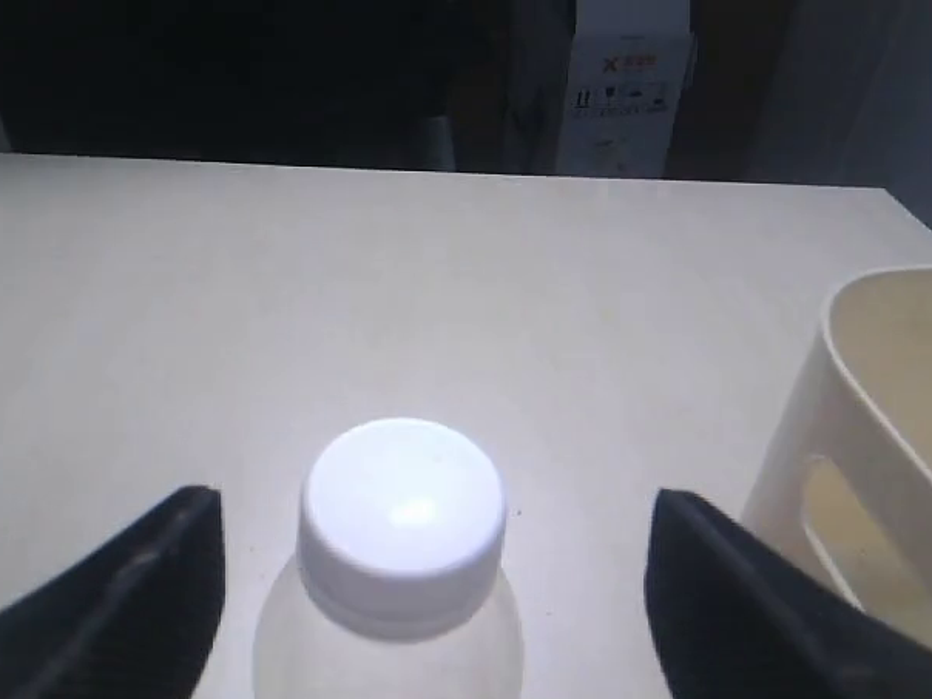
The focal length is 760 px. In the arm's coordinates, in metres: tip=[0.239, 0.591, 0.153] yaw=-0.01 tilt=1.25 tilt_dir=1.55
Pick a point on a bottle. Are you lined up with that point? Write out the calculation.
Bottle: at (391, 641)
Going straight down, the gripper lands at: (439, 567)
Gap right in the image ~ -0.007 m
Gap up in the image ~ -0.004 m
Image right, in the arm's axes = (cos(yaw), sin(yaw)) = (cos(-0.01), sin(-0.01)) = (1.000, -0.010)
Image up, in the arm's axes = (-sin(yaw), cos(yaw)) = (0.010, 1.000)
Move = gap right * image right + gap up * image up = -0.007 * (1.000, -0.010) + (-0.004) * (0.010, 1.000) = (-0.007, -0.004) m
Target = tip + move = (0.239, 0.591) + (-0.007, -0.004) = (0.232, 0.587) m
Distance to move = sqrt((-0.007)**2 + (-0.004)**2) = 0.008 m
Lined up (within 0.02 m)? 0.008 < 0.02, so yes
